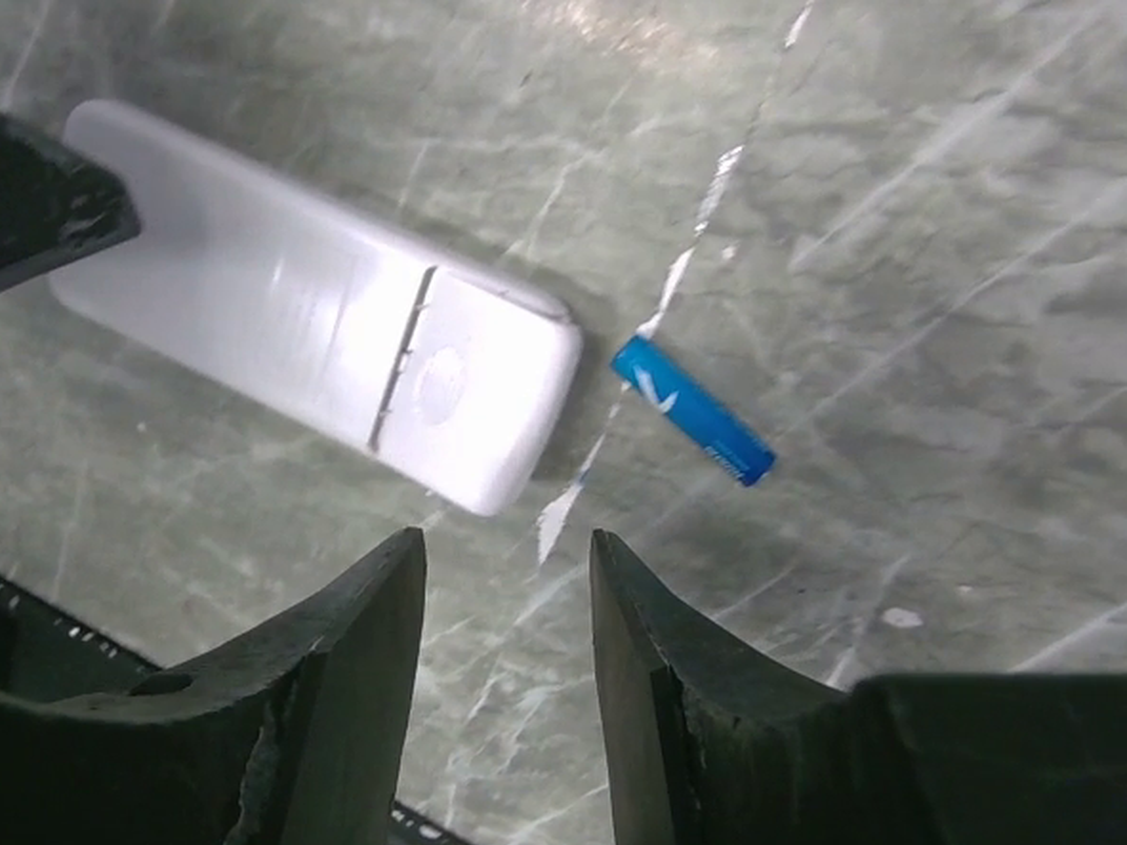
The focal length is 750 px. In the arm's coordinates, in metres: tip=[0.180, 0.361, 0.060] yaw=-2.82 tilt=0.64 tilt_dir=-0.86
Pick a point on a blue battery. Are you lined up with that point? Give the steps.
Blue battery: at (641, 363)
Where the gripper would land if lowered straight down: (562, 476)
Gap right in the image: about 0.021 m
Gap up in the image: about 0.031 m
Image right, in the arm's axes = (cos(yaw), sin(yaw)) = (cos(-2.82), sin(-2.82)) = (-0.949, -0.316)
Image up, in the arm's axes = (-sin(yaw), cos(yaw)) = (0.316, -0.949)
Move = gap right * image right + gap up * image up = 0.021 * (-0.949, -0.316) + 0.031 * (0.316, -0.949) = (-0.010, -0.036) m
Goal = tip + move = (0.180, 0.361) + (-0.010, -0.036) = (0.170, 0.325) m
Length of the move = sqrt((-0.010)^2 + (-0.036)^2) = 0.037 m
Lined up (within 0.02 m)? 0.037 >= 0.02, so no
